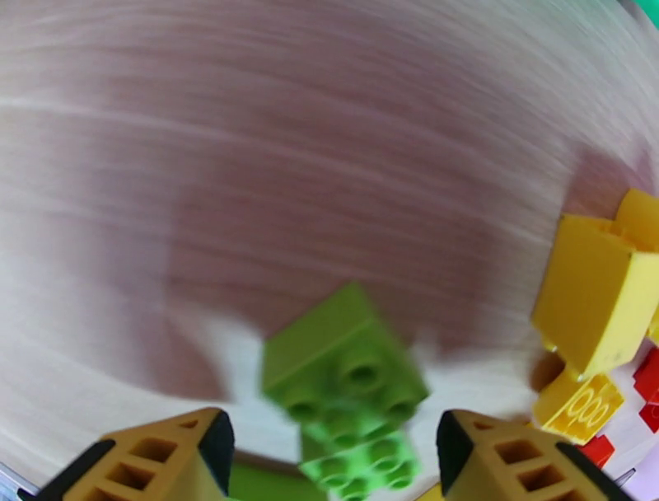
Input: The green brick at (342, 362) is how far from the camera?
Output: About 7.1 centimeters.
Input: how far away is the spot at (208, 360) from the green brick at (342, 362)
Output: About 4.4 centimeters.
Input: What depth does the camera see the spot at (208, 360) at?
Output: About 9.2 centimeters.
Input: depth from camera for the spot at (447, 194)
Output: About 8.0 centimeters.
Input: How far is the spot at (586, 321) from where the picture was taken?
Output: About 7.4 centimeters.
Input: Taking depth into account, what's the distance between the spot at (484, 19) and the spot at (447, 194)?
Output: About 4.7 centimeters.
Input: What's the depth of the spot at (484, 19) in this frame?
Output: About 6.2 centimeters.
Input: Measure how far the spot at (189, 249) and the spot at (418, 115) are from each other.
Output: About 6.2 centimeters.
